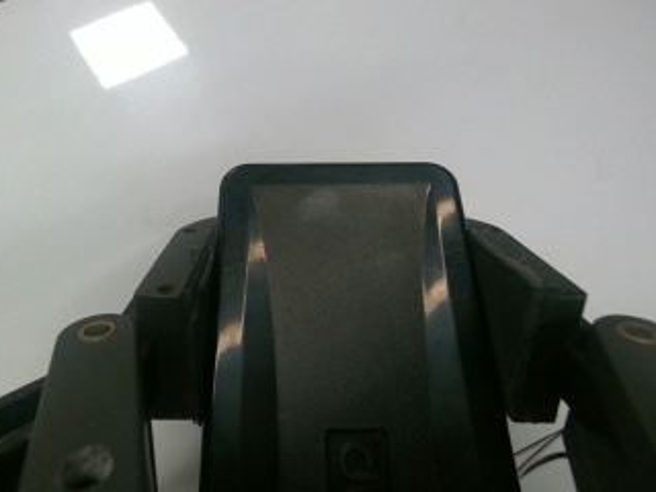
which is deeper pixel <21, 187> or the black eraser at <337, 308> My answer is pixel <21, 187>.
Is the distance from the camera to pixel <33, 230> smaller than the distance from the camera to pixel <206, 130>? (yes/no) Yes
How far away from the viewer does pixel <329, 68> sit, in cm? Somewhere near 16.0 centimeters.
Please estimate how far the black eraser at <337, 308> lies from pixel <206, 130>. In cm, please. roughly 9.5 centimeters
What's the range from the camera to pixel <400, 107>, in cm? Pixel <400, 107> sits about 15.3 centimeters away.
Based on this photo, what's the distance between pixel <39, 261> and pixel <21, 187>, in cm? It comes to 2.8 centimeters.
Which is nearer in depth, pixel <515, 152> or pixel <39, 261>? Pixel <39, 261> is closer.
